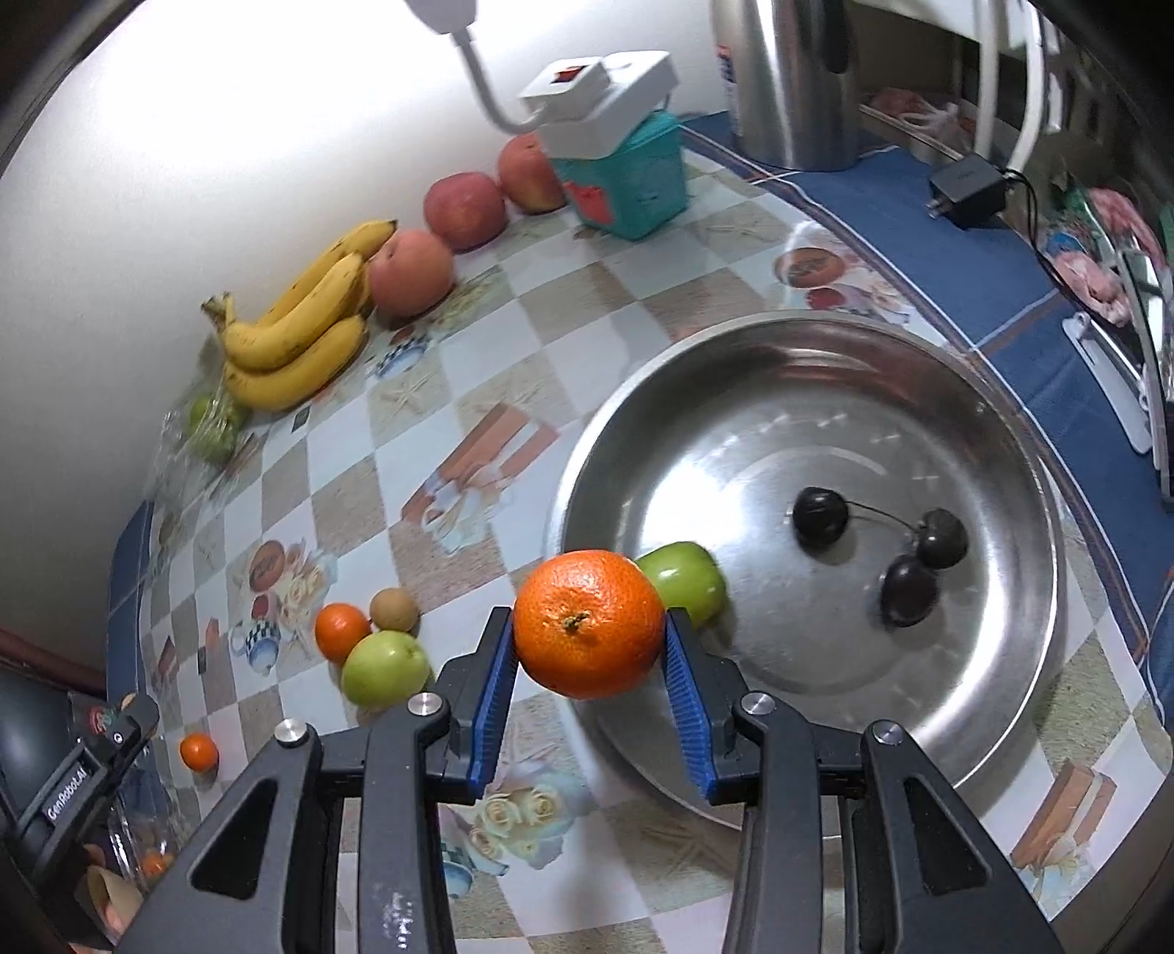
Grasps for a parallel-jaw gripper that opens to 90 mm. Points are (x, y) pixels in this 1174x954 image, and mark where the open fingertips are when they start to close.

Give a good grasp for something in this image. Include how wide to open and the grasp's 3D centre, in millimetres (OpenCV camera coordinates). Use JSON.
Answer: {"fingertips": [[806, 569], [825, 482]], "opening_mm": 42, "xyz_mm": [103, 9, 180]}

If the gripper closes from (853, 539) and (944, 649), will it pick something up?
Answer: Yes

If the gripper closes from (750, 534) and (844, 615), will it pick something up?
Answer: No

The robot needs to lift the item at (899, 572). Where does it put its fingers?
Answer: [[878, 542], [917, 649]]

